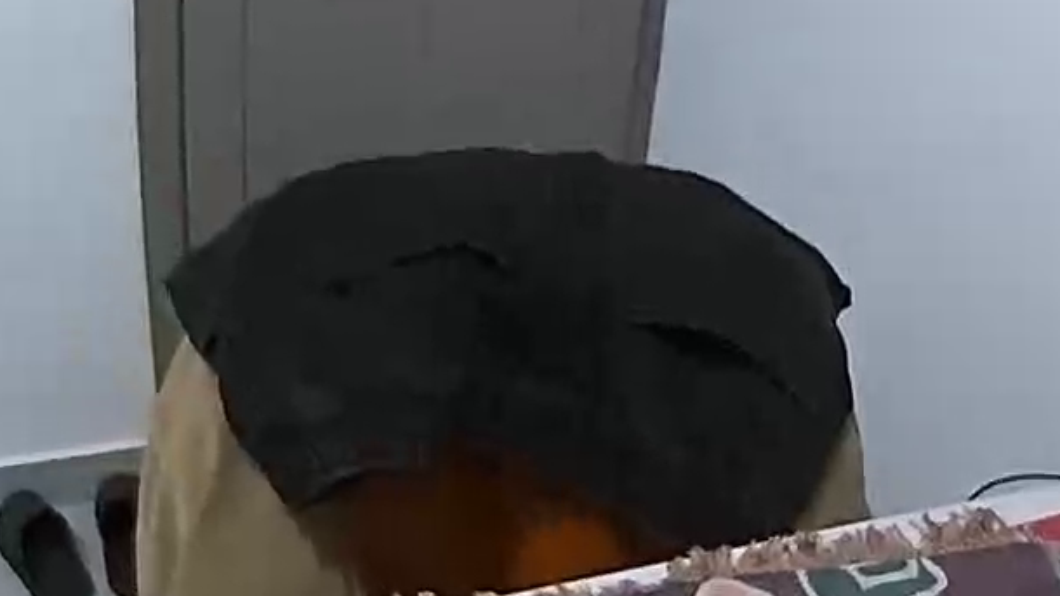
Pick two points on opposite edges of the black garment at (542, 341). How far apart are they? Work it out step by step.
Physical span: about 48.1 cm
Edge pixels: (172, 302), (846, 373)
Span in pixels = sqrt((846 - 172)^2 + (373 - 302)^2) = 678 px
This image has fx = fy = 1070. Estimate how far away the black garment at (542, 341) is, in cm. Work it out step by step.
Distance from the camera = focal length * physical span / span in pixels = 1070 * 48.1 / 678 = 75.9 cm
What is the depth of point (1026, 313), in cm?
114.4
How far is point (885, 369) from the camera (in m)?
1.396
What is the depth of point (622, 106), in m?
1.835
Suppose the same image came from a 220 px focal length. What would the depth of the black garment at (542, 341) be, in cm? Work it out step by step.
Distance from the camera = focal length * physical span / span in pixels = 220 * 48.1 / 678 = 15.6 cm
